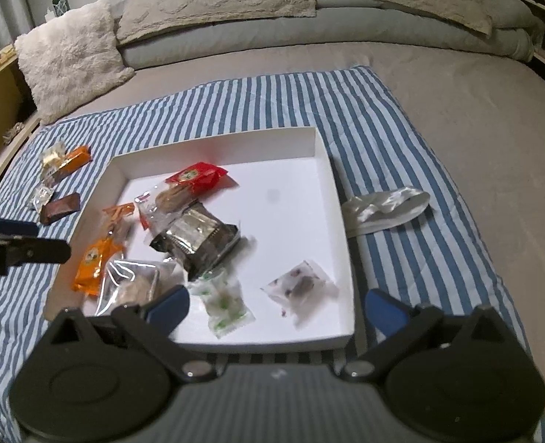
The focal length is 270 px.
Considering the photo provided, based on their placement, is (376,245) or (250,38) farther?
(250,38)

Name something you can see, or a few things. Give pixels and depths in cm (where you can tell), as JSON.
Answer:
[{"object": "clear-wrapped round pastry", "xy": [135, 286]}, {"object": "shallow white box", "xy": [333, 198], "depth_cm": 27.7}, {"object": "orange packet", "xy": [102, 253], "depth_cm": 27.4}, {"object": "wide bed", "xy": [463, 98], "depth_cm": 49.4}, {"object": "small green-printed sweet", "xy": [224, 301], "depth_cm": 24.2}, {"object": "brown bar", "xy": [62, 207], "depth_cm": 38.4}]

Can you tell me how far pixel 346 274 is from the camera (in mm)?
223

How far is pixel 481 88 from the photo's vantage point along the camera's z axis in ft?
1.746

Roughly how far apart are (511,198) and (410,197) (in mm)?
212

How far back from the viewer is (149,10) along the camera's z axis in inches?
26.02

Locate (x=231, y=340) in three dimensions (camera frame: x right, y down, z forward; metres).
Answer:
(-0.039, 0.111, 0.235)

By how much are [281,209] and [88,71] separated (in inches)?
32.31

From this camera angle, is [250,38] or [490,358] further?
[250,38]

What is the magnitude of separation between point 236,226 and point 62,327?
0.754 ft

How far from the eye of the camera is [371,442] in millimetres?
33

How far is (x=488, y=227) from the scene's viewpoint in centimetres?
28.0

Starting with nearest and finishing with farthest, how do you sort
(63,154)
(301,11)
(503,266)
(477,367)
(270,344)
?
1. (477,367)
2. (270,344)
3. (503,266)
4. (63,154)
5. (301,11)

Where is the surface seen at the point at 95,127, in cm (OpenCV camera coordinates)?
(-43.8, -23.5, 54.3)

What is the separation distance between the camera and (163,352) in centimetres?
6.1

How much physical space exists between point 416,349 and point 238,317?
201 millimetres

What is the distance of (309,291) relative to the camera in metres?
0.245

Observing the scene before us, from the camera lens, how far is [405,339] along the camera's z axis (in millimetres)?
66
